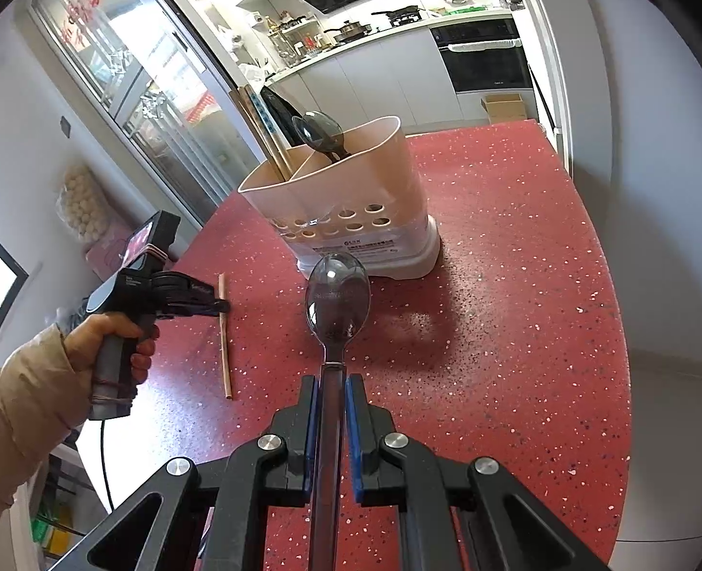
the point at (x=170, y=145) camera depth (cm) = 79
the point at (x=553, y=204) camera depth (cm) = 26
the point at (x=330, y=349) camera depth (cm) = 13
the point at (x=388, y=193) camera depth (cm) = 21
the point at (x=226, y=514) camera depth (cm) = 4
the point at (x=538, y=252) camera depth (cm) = 23
